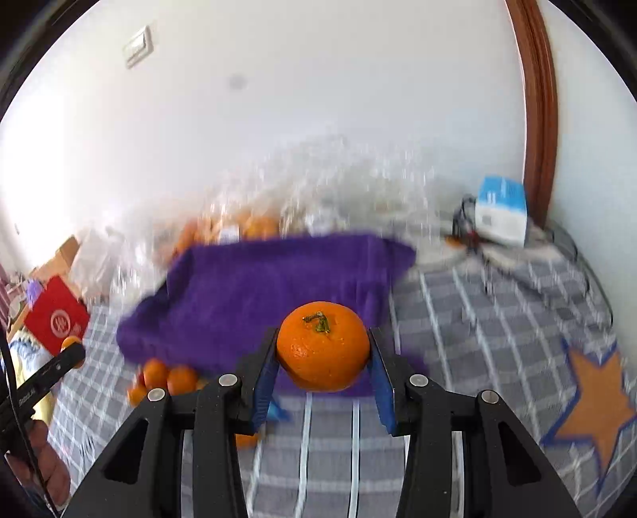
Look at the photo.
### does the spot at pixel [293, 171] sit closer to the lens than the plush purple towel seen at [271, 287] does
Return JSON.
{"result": false}

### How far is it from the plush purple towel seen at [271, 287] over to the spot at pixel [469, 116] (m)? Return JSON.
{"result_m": 0.467}

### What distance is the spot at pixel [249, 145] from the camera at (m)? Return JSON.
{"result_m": 0.420}

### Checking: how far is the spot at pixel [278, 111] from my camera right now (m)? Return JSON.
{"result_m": 0.375}

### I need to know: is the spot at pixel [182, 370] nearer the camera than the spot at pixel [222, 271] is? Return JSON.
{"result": true}

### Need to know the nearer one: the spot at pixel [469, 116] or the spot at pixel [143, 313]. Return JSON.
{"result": "spot at pixel [143, 313]"}

